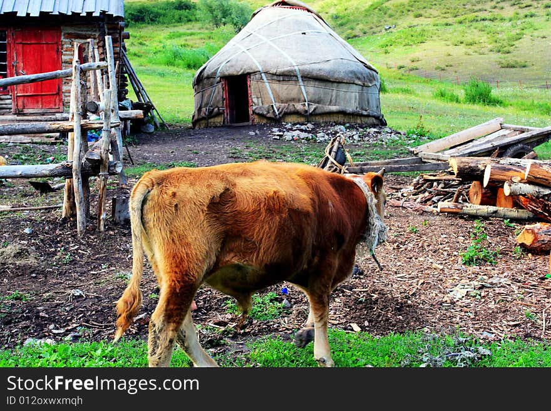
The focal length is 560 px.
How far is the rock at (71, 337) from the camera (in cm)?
462.9
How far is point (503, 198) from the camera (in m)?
8.39
